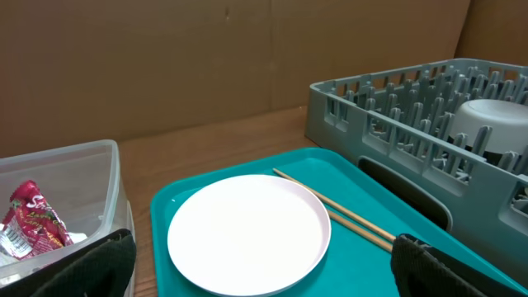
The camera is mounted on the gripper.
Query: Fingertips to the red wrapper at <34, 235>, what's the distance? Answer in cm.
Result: 26.3
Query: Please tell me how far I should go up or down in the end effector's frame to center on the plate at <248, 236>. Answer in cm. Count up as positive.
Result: -15.8
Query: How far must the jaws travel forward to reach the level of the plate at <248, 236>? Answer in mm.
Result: 166
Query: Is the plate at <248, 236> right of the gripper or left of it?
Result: left
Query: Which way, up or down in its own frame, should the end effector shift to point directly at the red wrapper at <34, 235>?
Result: down
